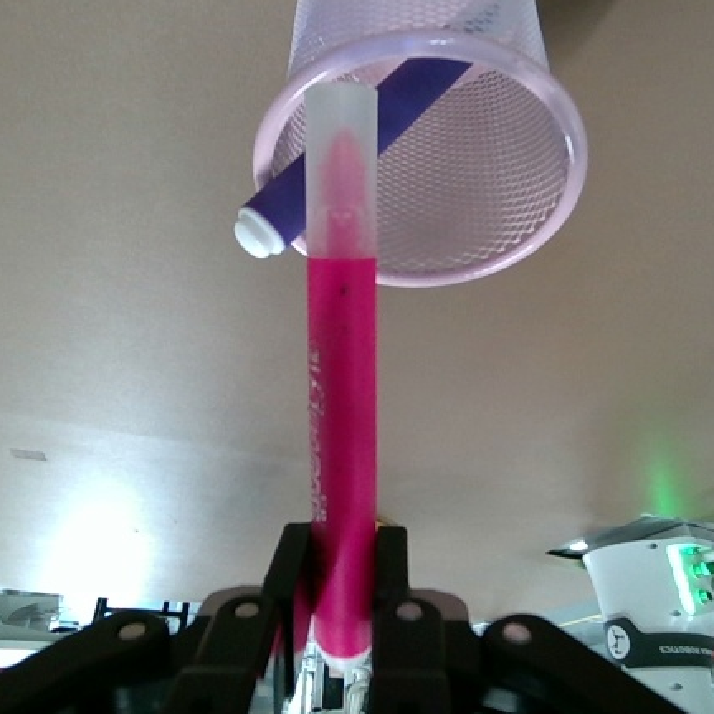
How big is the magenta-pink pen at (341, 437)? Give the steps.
Real size ~ 12.4 cm
Edge pixels: (341, 83), (341, 668)
Size in the image = 668 - 83 = 585 px
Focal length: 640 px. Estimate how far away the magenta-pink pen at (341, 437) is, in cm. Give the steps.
Distance from the camera = focal length * real size / size in the image = 640 * 12.4 / 585 = 13.6 cm
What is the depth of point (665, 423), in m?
0.52
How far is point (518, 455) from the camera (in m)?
0.58
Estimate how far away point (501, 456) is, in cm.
58.0
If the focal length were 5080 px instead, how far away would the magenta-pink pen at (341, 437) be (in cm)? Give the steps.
Distance from the camera = focal length * real size / size in the image = 5080 * 12.4 / 585 = 107.7 cm
